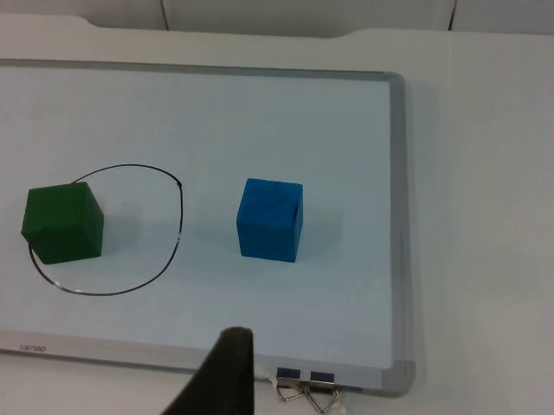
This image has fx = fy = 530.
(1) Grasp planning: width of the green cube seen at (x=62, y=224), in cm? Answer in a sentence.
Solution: The width across the green cube seen at (x=62, y=224) works out to 7.3 centimetres.
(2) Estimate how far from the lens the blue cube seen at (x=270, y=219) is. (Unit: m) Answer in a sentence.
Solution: In camera coordinates, the blue cube seen at (x=270, y=219) has a depth of 0.428 metres.
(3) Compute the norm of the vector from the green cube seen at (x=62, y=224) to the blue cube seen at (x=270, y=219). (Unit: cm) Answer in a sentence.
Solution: From the green cube seen at (x=62, y=224) to the blue cube seen at (x=270, y=219) it is 17.2 centimetres.
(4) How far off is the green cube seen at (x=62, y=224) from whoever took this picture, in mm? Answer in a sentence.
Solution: The green cube seen at (x=62, y=224) appears at a camera distance of 439 millimetres.
